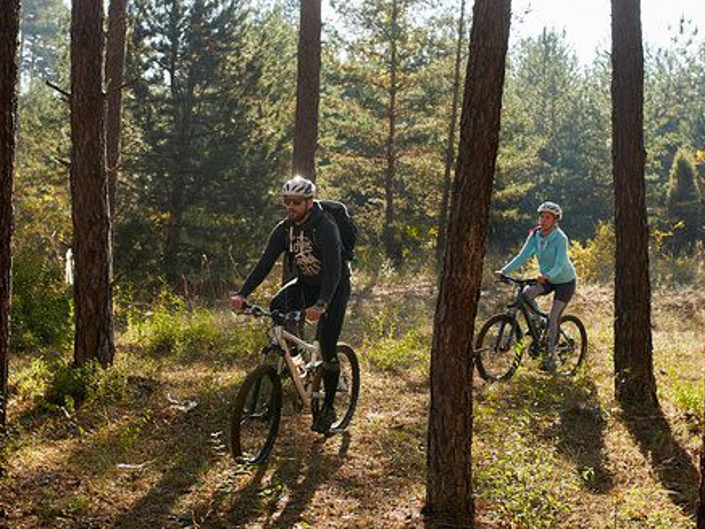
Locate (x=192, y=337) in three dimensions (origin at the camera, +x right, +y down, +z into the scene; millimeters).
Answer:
(-2442, 1113, 10917)

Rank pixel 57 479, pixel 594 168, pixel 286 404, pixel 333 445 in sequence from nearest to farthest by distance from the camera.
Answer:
pixel 57 479, pixel 333 445, pixel 286 404, pixel 594 168

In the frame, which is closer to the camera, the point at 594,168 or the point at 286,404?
the point at 286,404

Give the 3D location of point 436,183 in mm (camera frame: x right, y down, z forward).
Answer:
(2918, -2862, 25029)

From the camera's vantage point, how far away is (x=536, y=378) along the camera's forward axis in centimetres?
983

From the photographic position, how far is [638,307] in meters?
8.73

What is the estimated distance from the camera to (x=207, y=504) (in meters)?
5.69

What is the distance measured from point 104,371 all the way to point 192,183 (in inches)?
554

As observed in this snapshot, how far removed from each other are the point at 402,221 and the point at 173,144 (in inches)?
339

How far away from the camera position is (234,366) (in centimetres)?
989

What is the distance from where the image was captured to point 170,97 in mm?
21594

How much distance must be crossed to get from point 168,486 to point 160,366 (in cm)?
380

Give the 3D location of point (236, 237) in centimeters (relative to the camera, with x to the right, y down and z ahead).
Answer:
(-364, -84, 2226)

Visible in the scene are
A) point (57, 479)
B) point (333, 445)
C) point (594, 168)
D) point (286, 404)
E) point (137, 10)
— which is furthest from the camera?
point (594, 168)

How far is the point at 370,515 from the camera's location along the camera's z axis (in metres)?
5.63

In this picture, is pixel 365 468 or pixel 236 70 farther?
pixel 236 70

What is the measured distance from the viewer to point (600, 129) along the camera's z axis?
1585 inches

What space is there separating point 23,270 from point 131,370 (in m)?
4.14

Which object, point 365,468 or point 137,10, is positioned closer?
point 365,468

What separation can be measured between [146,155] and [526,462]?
18002 mm

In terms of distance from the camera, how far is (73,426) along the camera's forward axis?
7219 millimetres

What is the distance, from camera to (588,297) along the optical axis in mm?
17999

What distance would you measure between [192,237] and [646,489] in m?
17.3
